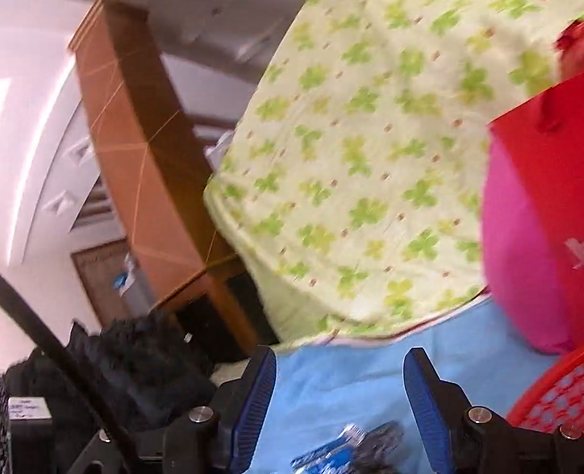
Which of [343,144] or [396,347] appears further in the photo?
[343,144]

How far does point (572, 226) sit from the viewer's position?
200mm

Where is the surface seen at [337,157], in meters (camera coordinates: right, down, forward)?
(0.148, -0.272, 1.061)

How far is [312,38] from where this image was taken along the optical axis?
1057mm

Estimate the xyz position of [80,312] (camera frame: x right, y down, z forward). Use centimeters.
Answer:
(-298.5, 94.0, 363.9)

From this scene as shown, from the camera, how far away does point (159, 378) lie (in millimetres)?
806

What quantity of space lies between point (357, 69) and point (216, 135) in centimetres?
356.7

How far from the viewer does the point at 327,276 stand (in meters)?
1.012

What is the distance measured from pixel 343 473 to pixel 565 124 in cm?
44.4

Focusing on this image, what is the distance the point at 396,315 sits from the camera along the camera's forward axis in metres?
0.832

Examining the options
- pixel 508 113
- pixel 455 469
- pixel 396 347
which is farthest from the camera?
pixel 396 347

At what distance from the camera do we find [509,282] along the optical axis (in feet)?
1.281

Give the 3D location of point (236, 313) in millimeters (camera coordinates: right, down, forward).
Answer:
(-209, 280, 1160)

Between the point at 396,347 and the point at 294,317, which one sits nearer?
the point at 396,347

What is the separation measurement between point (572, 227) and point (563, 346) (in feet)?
0.689

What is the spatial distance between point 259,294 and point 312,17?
1.137 meters

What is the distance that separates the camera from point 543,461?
0.048m

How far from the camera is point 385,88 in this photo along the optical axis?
94.4 cm

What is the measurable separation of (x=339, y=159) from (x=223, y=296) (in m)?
0.641

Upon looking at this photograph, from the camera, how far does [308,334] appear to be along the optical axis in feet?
3.856

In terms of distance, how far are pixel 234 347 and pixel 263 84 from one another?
1042 mm

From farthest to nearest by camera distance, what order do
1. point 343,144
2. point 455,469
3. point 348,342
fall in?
point 343,144 → point 348,342 → point 455,469

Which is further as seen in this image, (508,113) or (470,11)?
(470,11)
